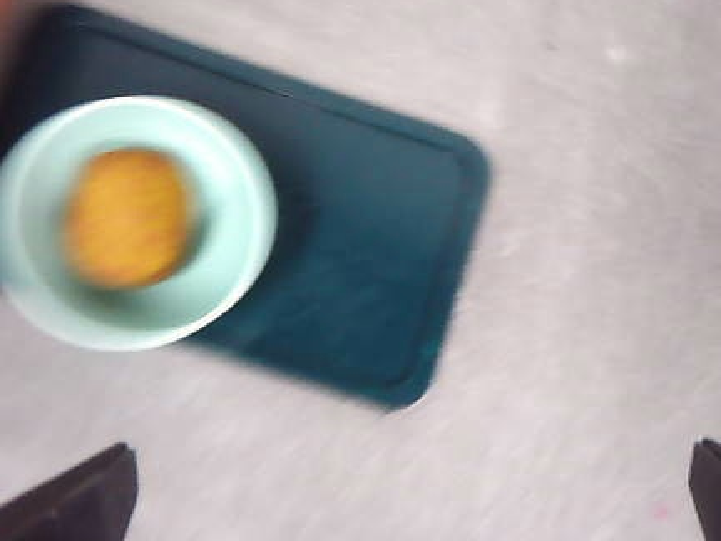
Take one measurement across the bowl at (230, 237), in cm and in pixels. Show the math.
Real span ≈ 11.9 cm
Edges: (130, 97), (130, 349)
Span in the image = 349 − 97 = 252 px
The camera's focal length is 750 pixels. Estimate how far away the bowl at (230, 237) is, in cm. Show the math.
Depth = focal length × real span / span in the image = 750 × 11.9 / 252 = 35.4 cm
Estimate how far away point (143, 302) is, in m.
0.374
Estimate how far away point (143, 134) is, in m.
0.371
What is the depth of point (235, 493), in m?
0.391
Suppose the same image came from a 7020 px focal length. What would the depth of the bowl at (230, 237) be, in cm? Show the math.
Depth = focal length × real span / span in the image = 7020 × 11.9 / 252 = 331.5 cm
